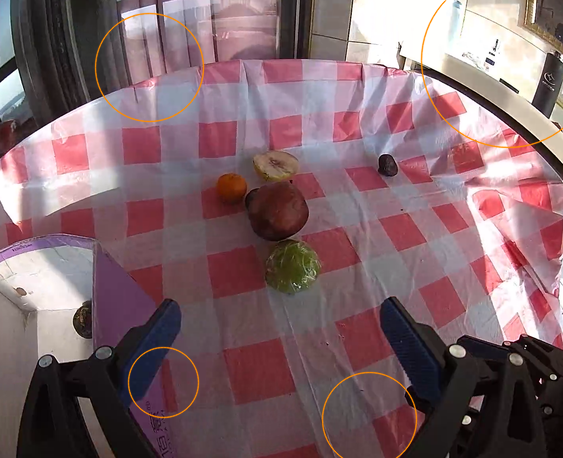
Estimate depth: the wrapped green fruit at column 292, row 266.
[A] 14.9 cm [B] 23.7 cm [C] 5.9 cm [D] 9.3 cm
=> B
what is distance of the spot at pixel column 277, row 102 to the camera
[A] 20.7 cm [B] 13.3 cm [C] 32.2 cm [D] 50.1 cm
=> C
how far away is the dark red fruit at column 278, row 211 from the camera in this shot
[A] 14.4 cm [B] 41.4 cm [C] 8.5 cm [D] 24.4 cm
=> D
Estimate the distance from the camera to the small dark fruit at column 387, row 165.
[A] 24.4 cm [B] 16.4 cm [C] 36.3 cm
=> C
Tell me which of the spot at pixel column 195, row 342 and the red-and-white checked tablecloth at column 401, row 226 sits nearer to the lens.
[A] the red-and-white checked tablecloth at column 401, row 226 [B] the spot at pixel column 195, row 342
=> B
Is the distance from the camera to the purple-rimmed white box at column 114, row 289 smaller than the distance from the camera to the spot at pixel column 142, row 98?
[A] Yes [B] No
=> A
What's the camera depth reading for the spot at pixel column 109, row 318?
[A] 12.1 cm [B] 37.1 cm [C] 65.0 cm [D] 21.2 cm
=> A
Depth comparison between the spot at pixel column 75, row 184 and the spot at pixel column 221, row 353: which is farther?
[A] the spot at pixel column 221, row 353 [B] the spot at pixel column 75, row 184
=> B
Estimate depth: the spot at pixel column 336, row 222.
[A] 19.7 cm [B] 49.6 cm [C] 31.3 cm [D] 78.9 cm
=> C
